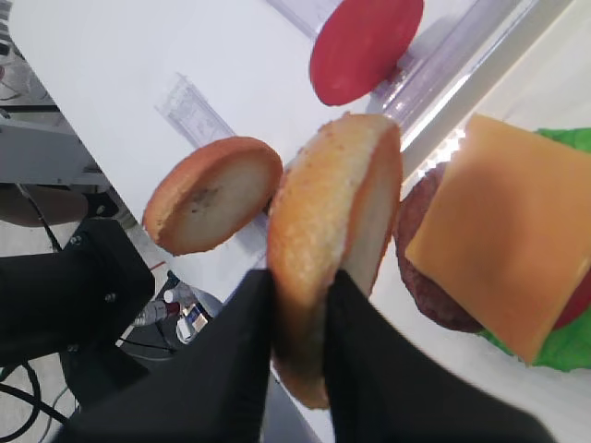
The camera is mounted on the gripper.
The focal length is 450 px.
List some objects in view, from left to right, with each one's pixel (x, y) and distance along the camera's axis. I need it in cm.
1. clear plastic ruler: [184, 106], 39.3 cm
2. red tomato slice: [363, 41], 24.8 cm
3. brown burger patty: [433, 302], 23.7 cm
4. orange cheese slice: [505, 232], 20.5 cm
5. green lettuce leaf: [568, 348], 22.1 cm

